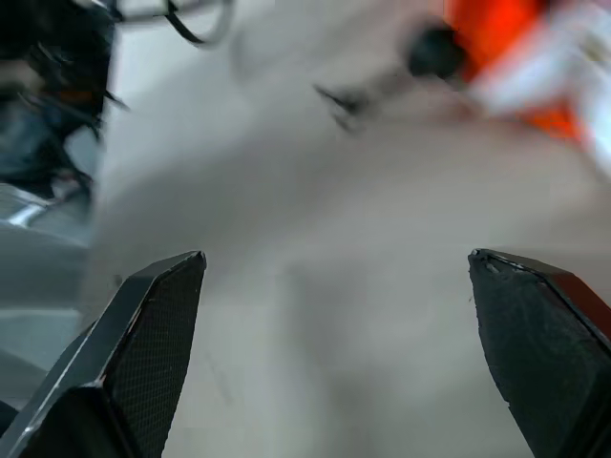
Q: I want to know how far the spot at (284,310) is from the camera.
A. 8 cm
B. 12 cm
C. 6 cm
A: B. 12 cm
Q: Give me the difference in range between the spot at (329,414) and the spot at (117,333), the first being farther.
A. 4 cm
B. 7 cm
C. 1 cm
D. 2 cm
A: A. 4 cm
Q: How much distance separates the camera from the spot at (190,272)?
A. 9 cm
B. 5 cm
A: A. 9 cm
